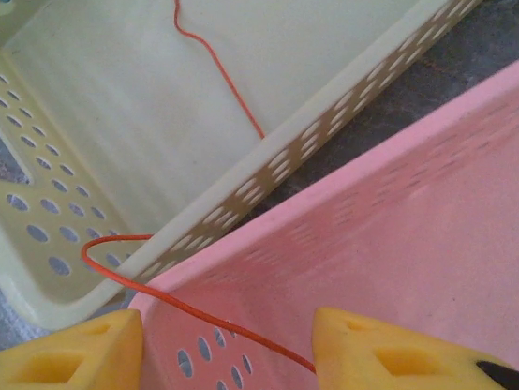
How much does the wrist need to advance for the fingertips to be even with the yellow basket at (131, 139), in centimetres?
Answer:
Estimated 12.1 cm.
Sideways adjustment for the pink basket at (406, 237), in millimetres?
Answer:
76 mm right.
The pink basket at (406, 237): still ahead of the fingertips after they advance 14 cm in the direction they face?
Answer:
No
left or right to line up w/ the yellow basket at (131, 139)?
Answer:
I'd say left.
